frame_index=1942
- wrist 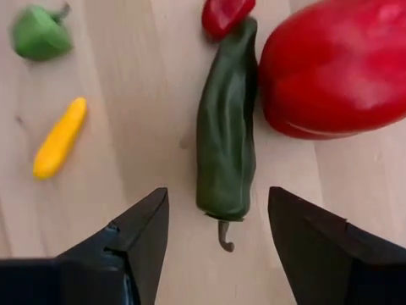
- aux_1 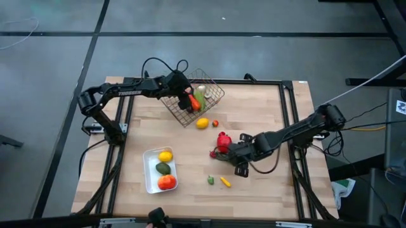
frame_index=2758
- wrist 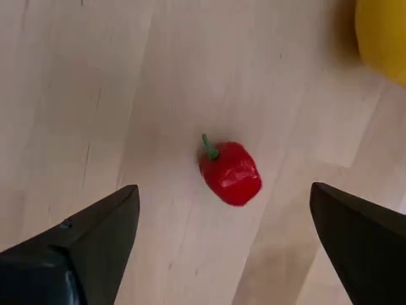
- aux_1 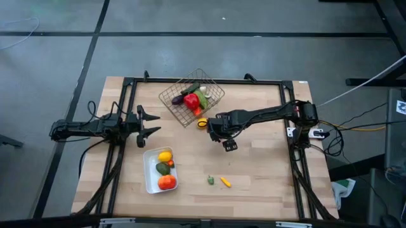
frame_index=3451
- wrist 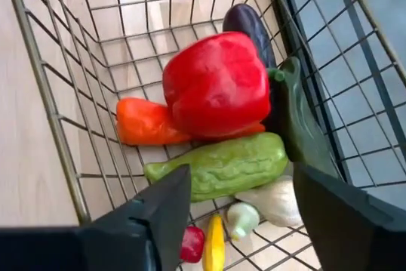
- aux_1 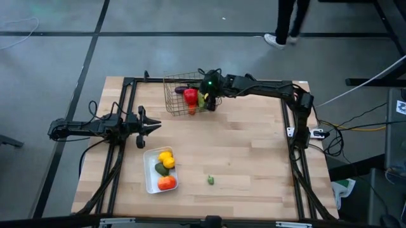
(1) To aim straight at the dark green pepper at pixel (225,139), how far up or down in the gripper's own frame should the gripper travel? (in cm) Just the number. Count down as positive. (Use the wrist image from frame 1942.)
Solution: -0.5
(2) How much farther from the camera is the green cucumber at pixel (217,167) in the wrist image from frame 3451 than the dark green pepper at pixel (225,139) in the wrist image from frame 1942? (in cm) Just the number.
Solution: 4.1
